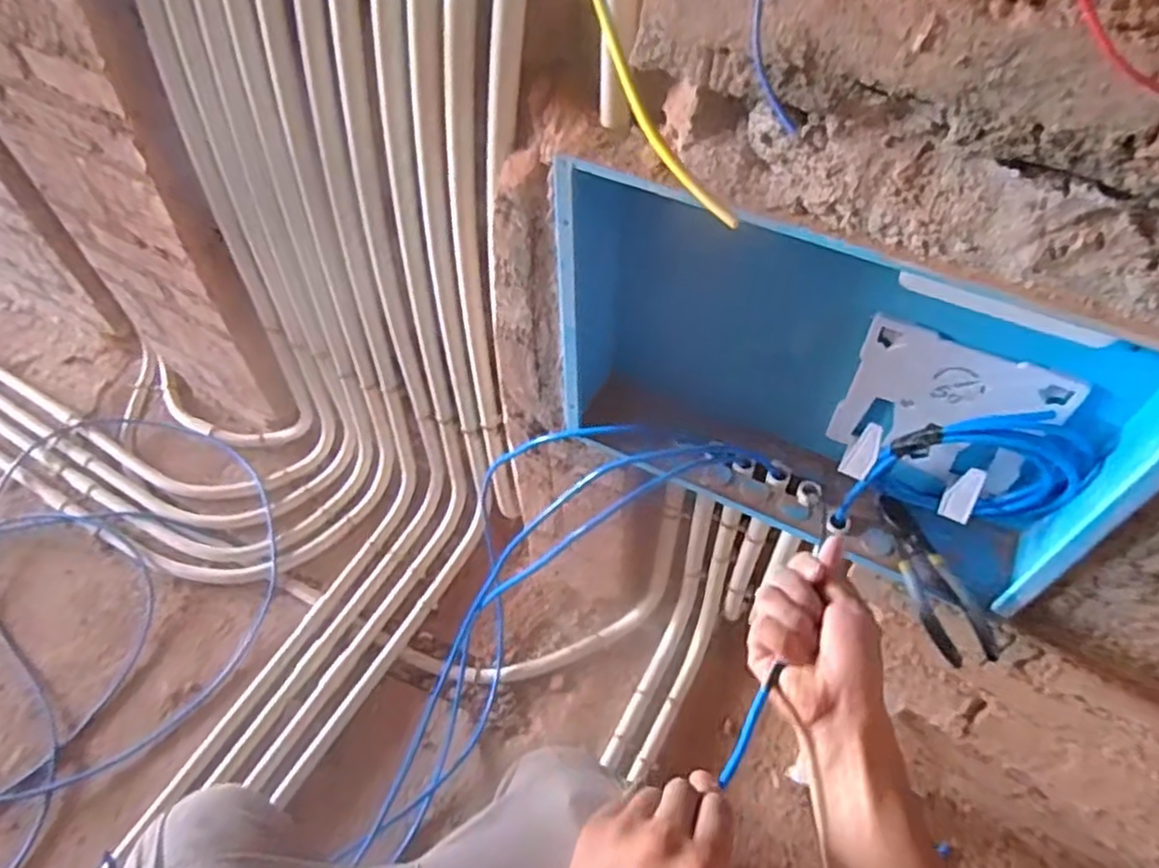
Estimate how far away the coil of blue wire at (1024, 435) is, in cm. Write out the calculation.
Edge pixels: (866, 472), (1102, 465)
Real size across the view ≈ 18.5 cm
Size in pixels = √((1102 - 866)² + (472 - 465)²) = 236 px
Focal length ≈ 710 px
Depth = focal length · real size / size in pixels = 710 · 18.5 / 236 = 55.7 cm
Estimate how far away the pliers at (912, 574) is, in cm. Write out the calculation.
Edge pixels: (882, 496), (992, 662)
Real size across the view ≈ 16.3 cm
Size in pixels = √((992 - 882)² + (662 - 496)²) = 199 px
Depth = focal length · real size / size in pixels = 710 · 16.3 / 199 = 58.2 cm
